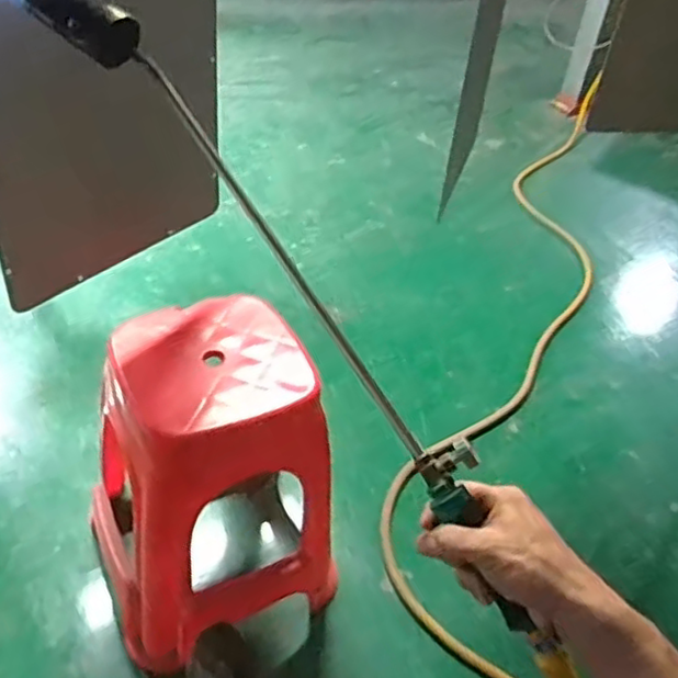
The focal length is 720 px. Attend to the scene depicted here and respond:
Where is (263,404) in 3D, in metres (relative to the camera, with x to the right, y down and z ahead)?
(-0.105, 0.088, 0.997)

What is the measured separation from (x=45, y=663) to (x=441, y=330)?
118.0cm

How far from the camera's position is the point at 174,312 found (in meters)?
1.088

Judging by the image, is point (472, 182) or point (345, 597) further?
point (472, 182)

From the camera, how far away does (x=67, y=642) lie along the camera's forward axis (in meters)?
1.170

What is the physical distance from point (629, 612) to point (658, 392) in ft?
4.519

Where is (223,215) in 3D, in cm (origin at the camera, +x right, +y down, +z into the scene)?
(-35.6, -38.1, 216.1)

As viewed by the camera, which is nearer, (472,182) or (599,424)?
(599,424)

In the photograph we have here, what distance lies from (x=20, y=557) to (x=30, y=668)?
0.202 metres

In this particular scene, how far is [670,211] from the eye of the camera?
7.797ft

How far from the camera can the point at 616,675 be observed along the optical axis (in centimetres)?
48.5

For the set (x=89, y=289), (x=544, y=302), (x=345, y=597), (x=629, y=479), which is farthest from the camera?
(x=544, y=302)

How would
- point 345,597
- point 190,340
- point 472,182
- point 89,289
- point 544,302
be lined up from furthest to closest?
point 472,182, point 544,302, point 89,289, point 345,597, point 190,340

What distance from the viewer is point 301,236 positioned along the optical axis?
2.120m

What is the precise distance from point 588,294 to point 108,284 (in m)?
1.291

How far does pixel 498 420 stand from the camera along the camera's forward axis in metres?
1.619

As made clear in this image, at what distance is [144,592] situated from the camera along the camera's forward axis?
1.097 meters

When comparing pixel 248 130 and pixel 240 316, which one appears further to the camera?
pixel 248 130

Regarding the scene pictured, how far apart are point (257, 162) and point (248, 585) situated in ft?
5.610

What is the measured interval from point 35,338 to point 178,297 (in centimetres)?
35.5

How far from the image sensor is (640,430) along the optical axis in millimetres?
1635

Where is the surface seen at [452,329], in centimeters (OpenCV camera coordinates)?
(29.7, -3.0, 192.1)

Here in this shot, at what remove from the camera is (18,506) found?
1.344 m
